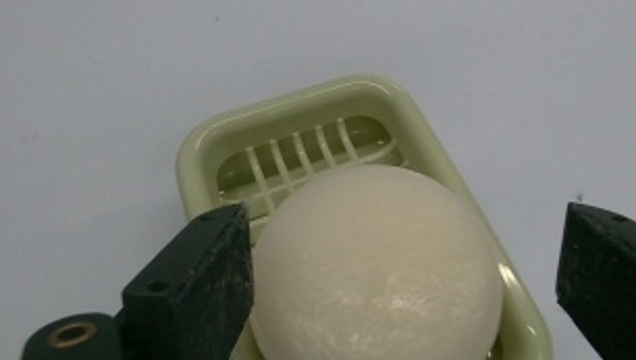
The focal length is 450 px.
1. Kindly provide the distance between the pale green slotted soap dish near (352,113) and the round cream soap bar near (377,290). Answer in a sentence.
From the pale green slotted soap dish near (352,113) to the round cream soap bar near (377,290) it is 7.9 cm.
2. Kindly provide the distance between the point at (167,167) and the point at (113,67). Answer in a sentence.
From the point at (167,167) to the point at (113,67) it is 6.2 cm.
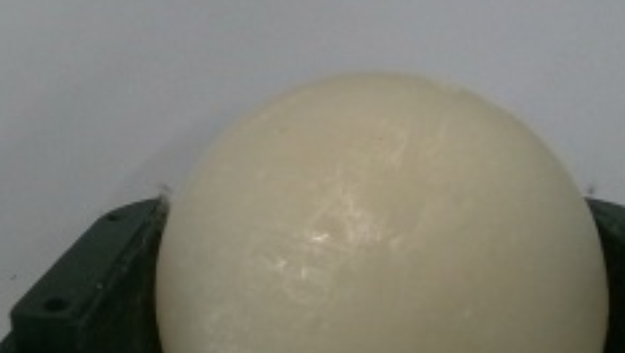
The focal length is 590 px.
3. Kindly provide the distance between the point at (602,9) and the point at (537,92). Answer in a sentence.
From the point at (602,9) to the point at (537,92) it is 2.9 cm.
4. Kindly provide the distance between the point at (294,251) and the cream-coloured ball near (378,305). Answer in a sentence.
From the point at (294,251) to the cream-coloured ball near (378,305) it is 1.2 cm.
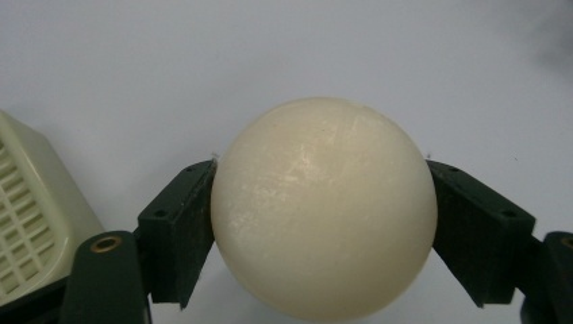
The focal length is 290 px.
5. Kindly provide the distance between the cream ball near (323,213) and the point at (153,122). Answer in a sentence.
From the cream ball near (323,213) to the point at (153,122) it is 16.5 cm.
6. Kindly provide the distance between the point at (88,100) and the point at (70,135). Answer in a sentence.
From the point at (88,100) to the point at (70,135) it is 2.9 cm.
